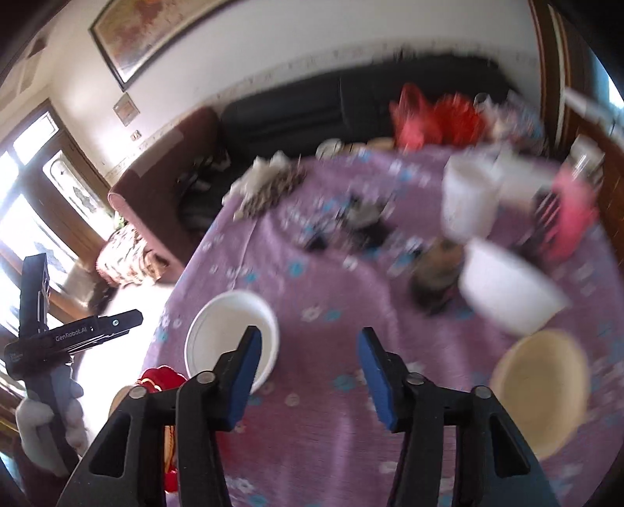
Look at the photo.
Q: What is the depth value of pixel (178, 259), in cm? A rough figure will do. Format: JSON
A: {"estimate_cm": 136}
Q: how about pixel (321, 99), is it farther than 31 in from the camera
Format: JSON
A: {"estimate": true}
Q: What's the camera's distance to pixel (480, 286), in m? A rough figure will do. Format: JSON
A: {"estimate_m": 0.19}
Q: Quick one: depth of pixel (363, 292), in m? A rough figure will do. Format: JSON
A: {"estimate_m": 0.33}
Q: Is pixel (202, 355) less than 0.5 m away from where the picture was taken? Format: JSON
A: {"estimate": true}
